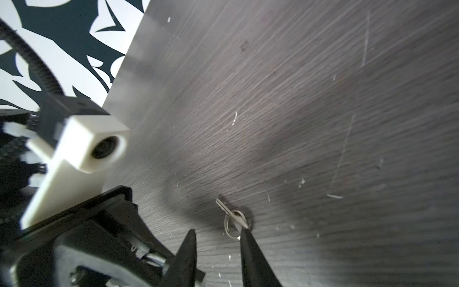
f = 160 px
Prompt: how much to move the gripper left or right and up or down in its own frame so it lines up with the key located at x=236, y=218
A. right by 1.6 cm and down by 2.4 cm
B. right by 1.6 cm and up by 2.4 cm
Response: A

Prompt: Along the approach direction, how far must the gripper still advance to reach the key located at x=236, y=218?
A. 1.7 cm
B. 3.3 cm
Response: B

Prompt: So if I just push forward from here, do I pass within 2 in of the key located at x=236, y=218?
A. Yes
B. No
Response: A

